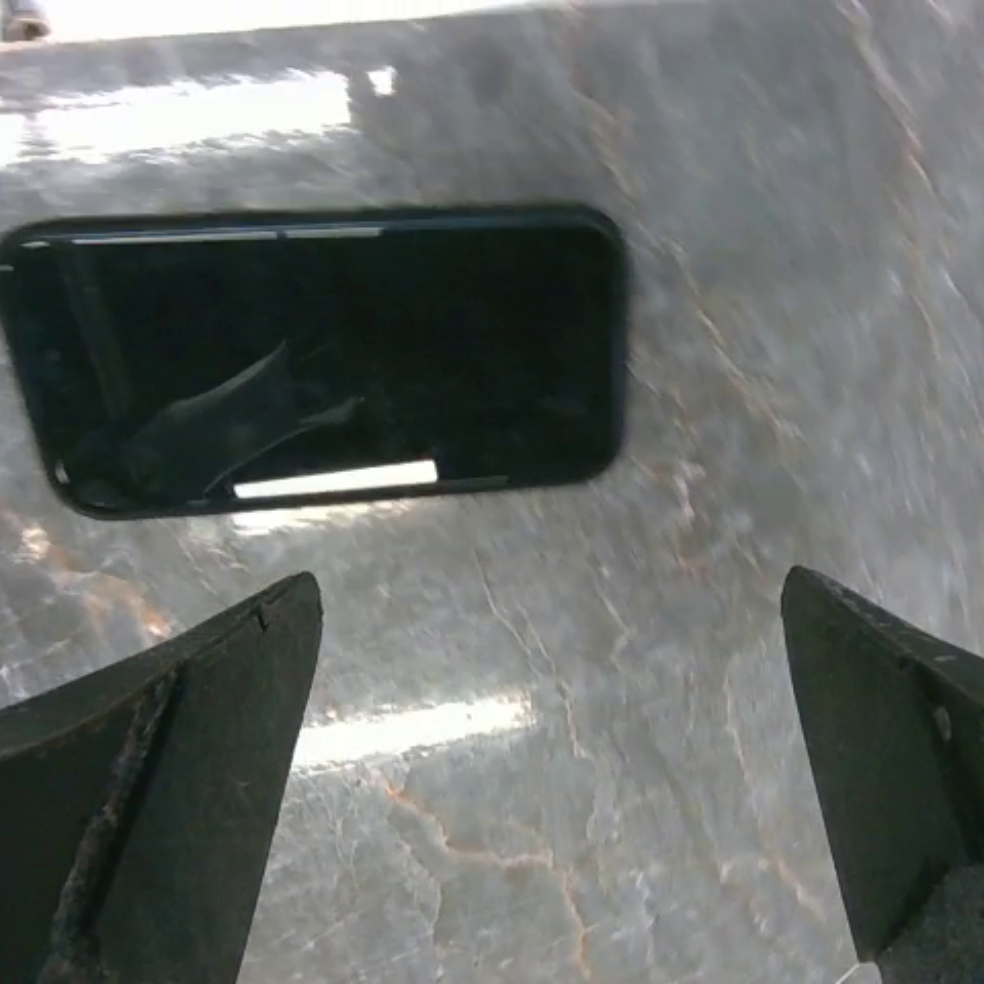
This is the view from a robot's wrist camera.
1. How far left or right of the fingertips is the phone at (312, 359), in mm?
Left 61 millimeters
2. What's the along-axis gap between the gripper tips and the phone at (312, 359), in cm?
7.6 centimeters
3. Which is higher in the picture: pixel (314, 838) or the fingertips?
The fingertips
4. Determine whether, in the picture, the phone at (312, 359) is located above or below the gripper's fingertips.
Above
